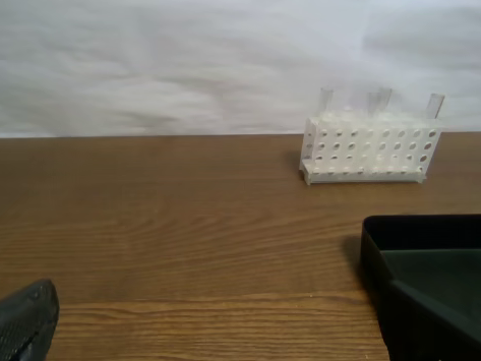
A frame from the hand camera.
Report the distance the black tray near [457, 265] lies ahead of the fingertips along the gripper's heading.
(A) 32.6 cm (B) 20.4 cm
Answer:
(B)
Left or right of the claw is the black tray near [457, 265]?
(A) left (B) right
Answer:
(B)
